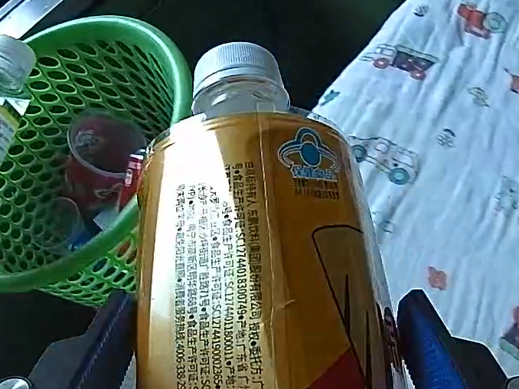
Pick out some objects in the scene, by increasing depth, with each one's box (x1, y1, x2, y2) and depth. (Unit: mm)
1. white plastic lid: [194, 42, 285, 96]; 144 mm
2. red plastic cup: [64, 110, 146, 214]; 465 mm

